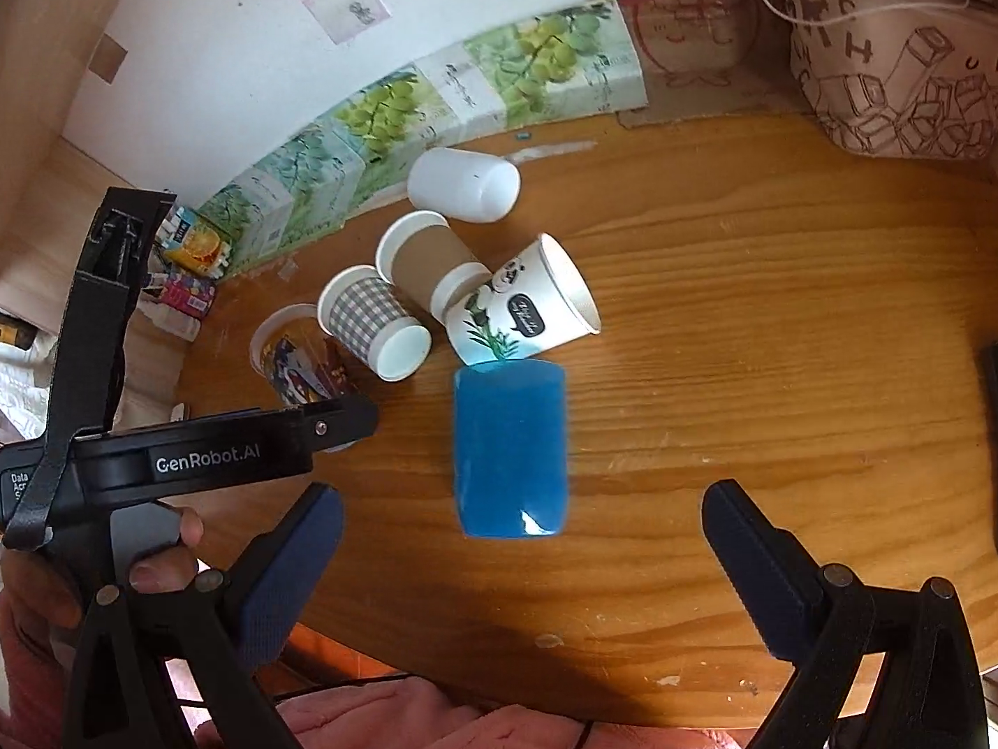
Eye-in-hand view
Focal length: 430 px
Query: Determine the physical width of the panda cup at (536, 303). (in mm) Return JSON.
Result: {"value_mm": 57}
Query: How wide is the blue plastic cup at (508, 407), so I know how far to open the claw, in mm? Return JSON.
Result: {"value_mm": 67}
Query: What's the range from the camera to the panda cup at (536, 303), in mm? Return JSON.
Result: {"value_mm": 247}
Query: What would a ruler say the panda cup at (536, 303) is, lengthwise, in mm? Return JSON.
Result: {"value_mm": 102}
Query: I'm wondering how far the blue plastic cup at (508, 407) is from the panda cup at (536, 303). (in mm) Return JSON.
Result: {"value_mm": 62}
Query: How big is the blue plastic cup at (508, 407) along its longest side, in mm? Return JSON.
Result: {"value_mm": 105}
